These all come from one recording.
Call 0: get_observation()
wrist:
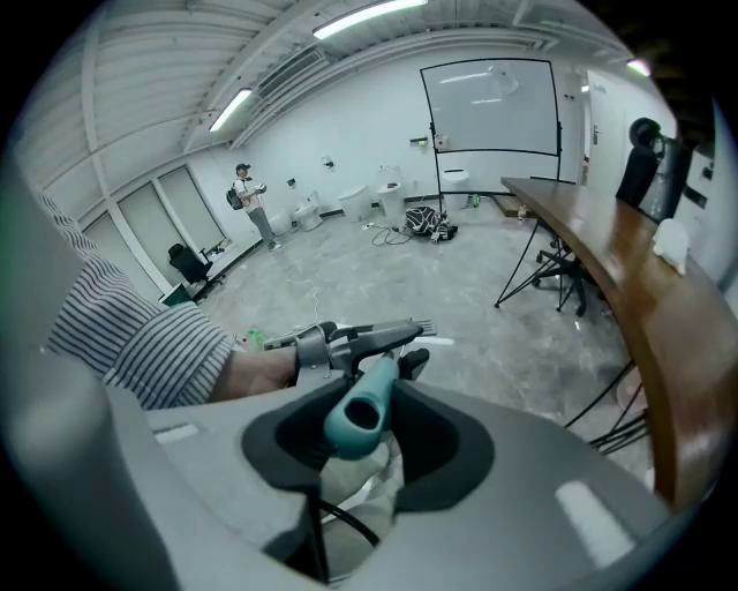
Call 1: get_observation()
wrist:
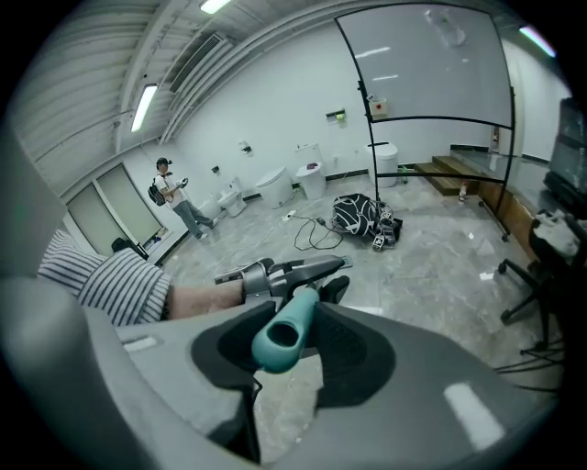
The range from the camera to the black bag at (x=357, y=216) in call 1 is 1.1 m.
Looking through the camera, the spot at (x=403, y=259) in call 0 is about 1.6 m away.
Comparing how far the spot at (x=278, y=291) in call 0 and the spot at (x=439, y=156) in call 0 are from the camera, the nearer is the spot at (x=278, y=291) in call 0.
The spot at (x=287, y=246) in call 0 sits 3.0 m from the camera.
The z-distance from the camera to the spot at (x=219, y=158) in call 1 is 2.8 m.
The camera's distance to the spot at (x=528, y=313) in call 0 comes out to 0.9 m.
